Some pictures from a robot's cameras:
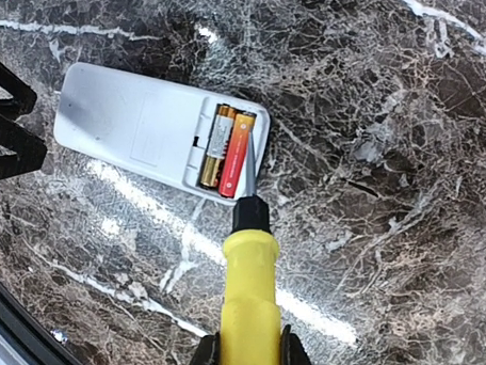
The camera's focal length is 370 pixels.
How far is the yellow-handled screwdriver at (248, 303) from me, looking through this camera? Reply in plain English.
Seen from the camera, the yellow-handled screwdriver at (248, 303) lies at a depth of 9.6 cm.

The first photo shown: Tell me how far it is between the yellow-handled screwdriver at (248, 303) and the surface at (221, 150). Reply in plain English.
The straight-line distance between the yellow-handled screwdriver at (248, 303) and the surface at (221, 150) is 10.3 cm.

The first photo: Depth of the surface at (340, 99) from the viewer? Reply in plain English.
In camera coordinates, the surface at (340, 99) has a depth of 18.1 cm.

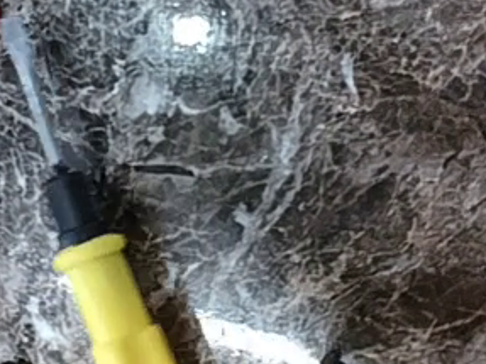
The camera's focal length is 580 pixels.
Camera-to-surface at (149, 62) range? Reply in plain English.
The surface at (149, 62) is at a depth of 14.3 cm.

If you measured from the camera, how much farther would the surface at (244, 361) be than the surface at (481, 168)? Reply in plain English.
Seen from the camera, the surface at (244, 361) lies further off than the surface at (481, 168) by about 2.7 cm.

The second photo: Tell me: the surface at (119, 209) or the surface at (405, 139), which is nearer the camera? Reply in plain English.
Comparing how far the surface at (119, 209) and the surface at (405, 139) are from the camera, the nearer is the surface at (405, 139).

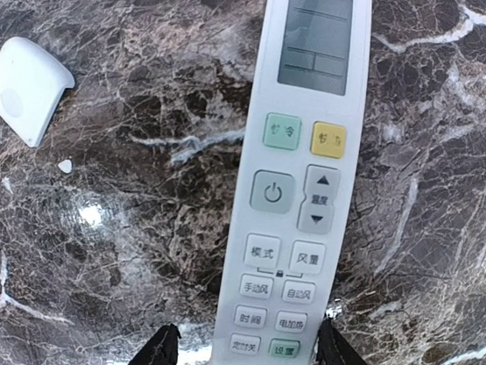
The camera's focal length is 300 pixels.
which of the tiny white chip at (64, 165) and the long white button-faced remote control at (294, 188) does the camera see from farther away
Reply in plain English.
In terms of distance to the camera, between the tiny white chip at (64, 165) and the long white button-faced remote control at (294, 188) the larger belongs to the tiny white chip.

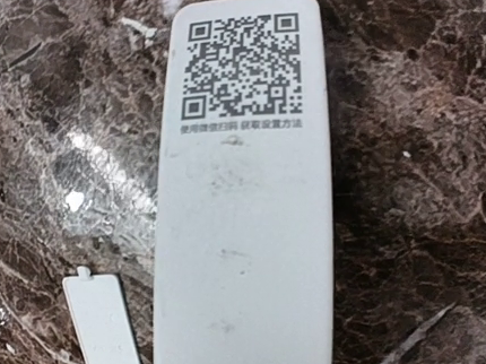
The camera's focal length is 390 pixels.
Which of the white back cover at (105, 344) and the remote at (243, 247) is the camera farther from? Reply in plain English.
Of the white back cover at (105, 344) and the remote at (243, 247), the one sitting further away is the white back cover.

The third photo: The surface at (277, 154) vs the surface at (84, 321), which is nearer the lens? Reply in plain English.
Of the surface at (277, 154) and the surface at (84, 321), the lower depth value goes to the surface at (277, 154).

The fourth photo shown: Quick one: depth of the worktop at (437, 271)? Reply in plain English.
By my estimate, the worktop at (437, 271) is 9.9 cm from the camera.

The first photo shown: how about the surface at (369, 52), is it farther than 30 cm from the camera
No.

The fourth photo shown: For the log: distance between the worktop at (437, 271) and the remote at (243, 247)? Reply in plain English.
A straight line from the worktop at (437, 271) to the remote at (243, 247) would be 6.3 cm long.

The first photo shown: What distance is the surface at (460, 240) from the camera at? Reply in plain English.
Relative to the camera, the surface at (460, 240) sits at a depth of 17.1 cm.

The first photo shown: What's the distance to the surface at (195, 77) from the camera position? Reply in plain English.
The surface at (195, 77) has a depth from the camera of 20.0 cm.

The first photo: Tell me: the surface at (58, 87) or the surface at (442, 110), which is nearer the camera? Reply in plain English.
Of the surface at (58, 87) and the surface at (442, 110), nearest the camera position is the surface at (442, 110).

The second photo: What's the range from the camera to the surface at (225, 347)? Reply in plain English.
The surface at (225, 347) appears at a camera distance of 14.3 cm.

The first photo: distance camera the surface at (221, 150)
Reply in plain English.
The surface at (221, 150) appears at a camera distance of 18.6 cm.

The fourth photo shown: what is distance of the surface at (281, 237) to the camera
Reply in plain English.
Relative to the camera, the surface at (281, 237) sits at a depth of 7.0 cm.

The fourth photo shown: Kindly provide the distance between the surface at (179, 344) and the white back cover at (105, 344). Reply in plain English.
The vector from the surface at (179, 344) to the white back cover at (105, 344) has a length of 7.0 cm.

